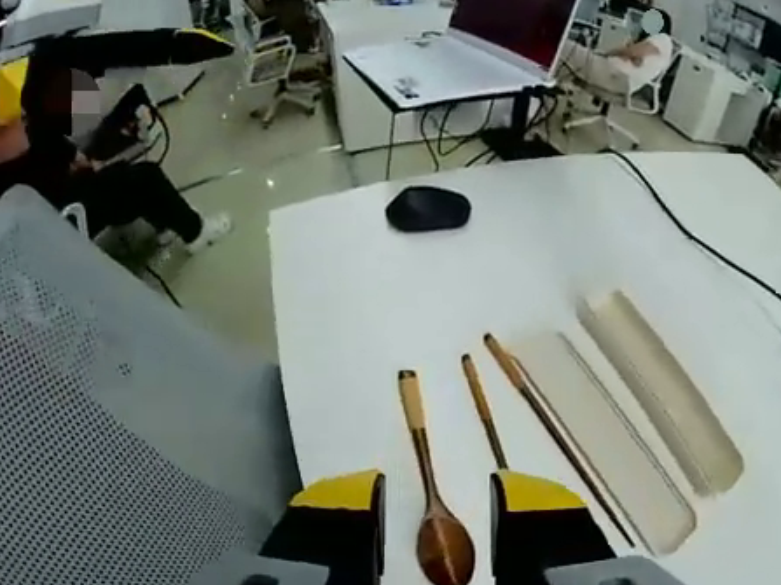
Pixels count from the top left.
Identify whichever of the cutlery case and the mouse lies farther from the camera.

The mouse.

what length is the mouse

10.2 centimetres.

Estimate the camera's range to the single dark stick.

29.5 centimetres.

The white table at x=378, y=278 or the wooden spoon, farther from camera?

The white table.

